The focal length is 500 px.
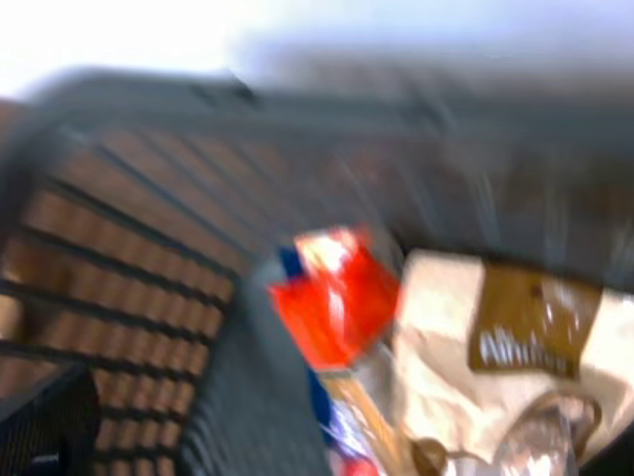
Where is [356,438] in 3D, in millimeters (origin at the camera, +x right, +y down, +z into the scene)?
(25, 124, 309)

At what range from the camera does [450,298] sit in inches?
11.45

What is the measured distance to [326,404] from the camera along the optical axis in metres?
0.353

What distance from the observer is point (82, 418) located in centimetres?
9.1

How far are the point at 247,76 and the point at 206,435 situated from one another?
35.1 cm

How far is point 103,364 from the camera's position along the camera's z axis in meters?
0.413

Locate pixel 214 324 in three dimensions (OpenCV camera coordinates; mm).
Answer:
(-96, 83, 493)

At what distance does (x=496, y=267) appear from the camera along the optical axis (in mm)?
288

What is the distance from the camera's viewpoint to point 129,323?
0.425 meters

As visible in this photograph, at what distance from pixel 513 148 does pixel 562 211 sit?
49 mm

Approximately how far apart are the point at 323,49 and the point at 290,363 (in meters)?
0.281

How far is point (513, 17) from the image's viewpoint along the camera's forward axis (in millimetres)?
324

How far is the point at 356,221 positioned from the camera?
333mm

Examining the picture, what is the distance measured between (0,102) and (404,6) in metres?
0.768

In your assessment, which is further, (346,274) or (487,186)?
(346,274)

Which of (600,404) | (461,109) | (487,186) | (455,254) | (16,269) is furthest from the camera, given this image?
(16,269)

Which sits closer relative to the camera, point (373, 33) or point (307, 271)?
point (307, 271)

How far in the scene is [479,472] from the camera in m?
0.274

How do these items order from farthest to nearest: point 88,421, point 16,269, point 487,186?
point 16,269
point 487,186
point 88,421

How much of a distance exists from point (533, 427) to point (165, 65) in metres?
0.502

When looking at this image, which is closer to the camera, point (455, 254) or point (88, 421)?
point (88, 421)

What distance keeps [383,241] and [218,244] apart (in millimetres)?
187

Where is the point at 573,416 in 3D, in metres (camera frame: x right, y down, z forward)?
(0.141, 0.099, 0.262)
